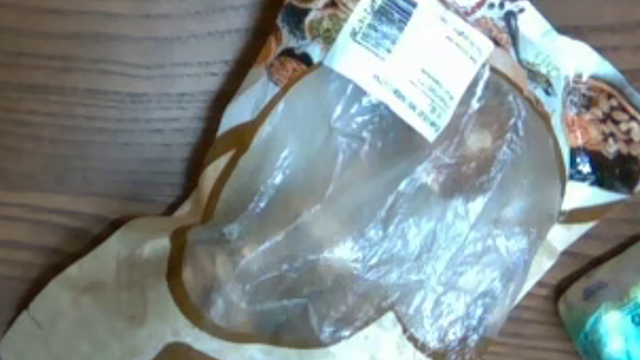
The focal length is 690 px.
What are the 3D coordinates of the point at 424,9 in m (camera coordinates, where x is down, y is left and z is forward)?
(-0.055, -0.033, 0.232)

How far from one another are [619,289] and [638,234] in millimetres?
37

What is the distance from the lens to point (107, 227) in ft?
0.829

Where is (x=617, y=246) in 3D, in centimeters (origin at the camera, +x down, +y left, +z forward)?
(2.7, -12.1, 31.5)

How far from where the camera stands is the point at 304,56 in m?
0.224

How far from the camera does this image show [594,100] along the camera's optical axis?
257 mm

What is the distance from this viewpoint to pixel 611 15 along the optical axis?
302mm

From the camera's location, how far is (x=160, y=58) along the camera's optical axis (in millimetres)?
251

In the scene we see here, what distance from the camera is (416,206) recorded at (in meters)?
0.235

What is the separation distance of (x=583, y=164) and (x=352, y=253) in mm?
91

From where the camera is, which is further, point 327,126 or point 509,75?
point 509,75

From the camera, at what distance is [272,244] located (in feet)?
0.725

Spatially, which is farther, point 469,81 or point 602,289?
point 602,289

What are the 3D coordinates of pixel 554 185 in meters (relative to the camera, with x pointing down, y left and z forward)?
(0.001, -0.078, 0.256)

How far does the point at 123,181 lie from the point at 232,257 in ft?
0.200

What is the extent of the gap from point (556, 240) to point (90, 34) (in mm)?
185

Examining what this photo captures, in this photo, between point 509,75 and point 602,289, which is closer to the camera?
point 509,75

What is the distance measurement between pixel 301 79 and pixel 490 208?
0.078 metres

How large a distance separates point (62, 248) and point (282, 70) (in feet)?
0.352

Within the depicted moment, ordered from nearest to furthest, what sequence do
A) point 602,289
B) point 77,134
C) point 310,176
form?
point 310,176 < point 77,134 < point 602,289

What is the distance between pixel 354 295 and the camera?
0.230m

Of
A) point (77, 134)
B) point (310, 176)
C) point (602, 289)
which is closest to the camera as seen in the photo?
point (310, 176)

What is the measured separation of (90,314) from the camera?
0.228 meters
